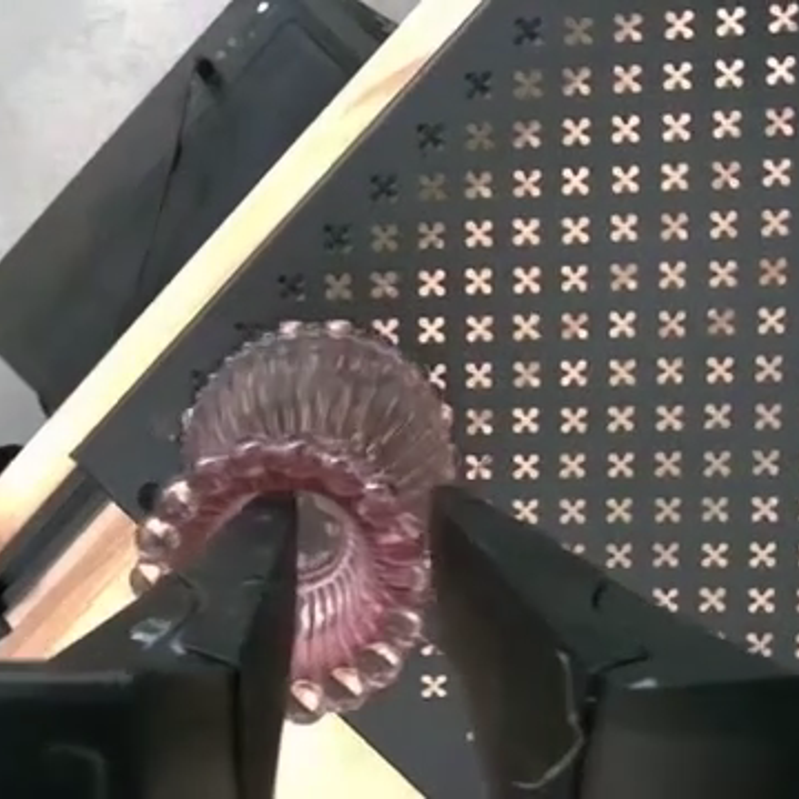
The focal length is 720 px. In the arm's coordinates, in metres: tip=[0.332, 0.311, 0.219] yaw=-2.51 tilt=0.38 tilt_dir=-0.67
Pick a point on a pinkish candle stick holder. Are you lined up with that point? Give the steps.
Pinkish candle stick holder: pixel (314, 480)
Spot straight below the gripper: (368, 528)
Gap right in the picture ≈ -0.009 m
Gap up in the picture ≈ 0.008 m
Picture right, in the arm's axes = (cos(yaw), sin(yaw)) = (cos(-2.51), sin(-2.51)) = (-0.807, -0.590)
Picture up, in the arm's axes = (-sin(yaw), cos(yaw)) = (0.590, -0.807)
Move = gap right * picture right + gap up * picture up = -0.009 * (-0.807, -0.590) + 0.008 * (0.590, -0.807) = (0.012, -0.001) m
New position = tip + move = (0.332, 0.311) + (0.012, -0.001) = (0.344, 0.310) m
Distance to move = sqrt(0.012^2 + (-0.001)^2) = 0.012 m
Lined up (within 0.02 m)? 0.012 < 0.02, so yes
